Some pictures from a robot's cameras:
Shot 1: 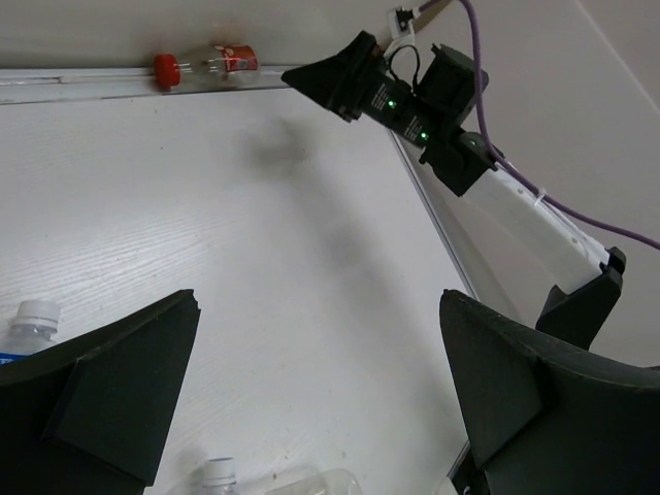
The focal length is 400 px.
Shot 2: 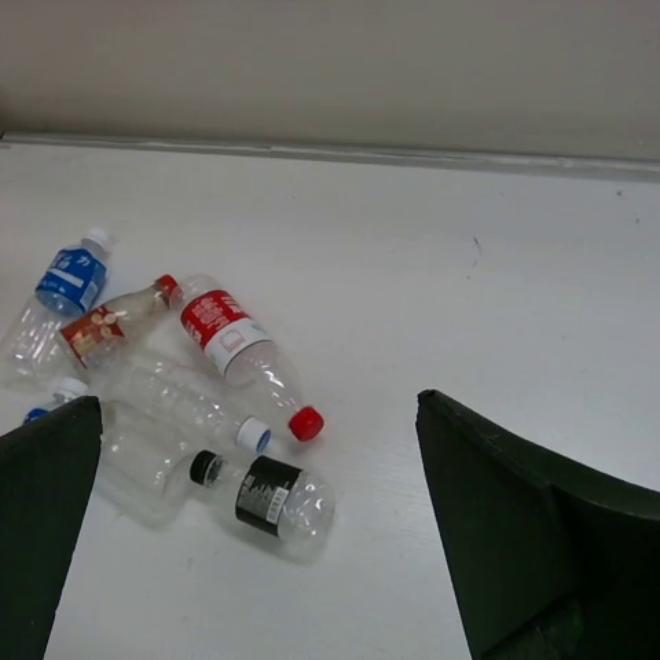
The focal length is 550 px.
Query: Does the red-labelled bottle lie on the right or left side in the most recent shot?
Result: left
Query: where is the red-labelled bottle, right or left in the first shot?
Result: left
